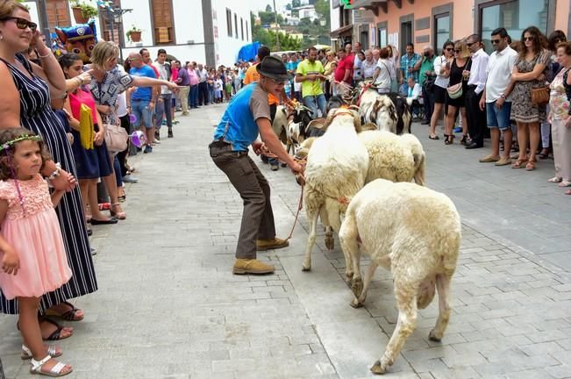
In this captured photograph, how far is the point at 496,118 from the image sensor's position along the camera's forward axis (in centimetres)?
852

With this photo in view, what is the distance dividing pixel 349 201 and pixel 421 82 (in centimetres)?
952

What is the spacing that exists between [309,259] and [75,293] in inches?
78.9

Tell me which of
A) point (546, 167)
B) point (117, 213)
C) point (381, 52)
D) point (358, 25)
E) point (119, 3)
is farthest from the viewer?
point (119, 3)

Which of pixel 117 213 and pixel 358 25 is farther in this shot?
pixel 358 25

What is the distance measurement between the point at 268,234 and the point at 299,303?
1.36m

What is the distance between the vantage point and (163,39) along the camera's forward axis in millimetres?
34750

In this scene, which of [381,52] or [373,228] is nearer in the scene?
[373,228]

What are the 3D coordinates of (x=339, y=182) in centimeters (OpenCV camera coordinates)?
(47, -6, 452)

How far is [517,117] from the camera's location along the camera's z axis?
796cm

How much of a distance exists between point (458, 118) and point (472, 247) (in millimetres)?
8184

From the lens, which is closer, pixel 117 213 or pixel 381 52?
pixel 117 213

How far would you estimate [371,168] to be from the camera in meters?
5.00

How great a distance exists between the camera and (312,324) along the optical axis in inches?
149

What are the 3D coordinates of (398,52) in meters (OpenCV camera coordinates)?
(3.54, -4.29, 16.34)

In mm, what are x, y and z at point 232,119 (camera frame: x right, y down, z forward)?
(-481, -637, 4770)

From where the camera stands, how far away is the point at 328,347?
3457mm

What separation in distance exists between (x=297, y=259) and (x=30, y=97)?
2807 mm

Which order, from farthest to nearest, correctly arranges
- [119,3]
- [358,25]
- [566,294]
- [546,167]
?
[119,3], [358,25], [546,167], [566,294]

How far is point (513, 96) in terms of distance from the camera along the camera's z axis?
801 cm

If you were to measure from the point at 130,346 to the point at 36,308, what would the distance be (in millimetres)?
646

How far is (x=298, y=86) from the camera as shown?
660 inches

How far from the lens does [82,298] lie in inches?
168
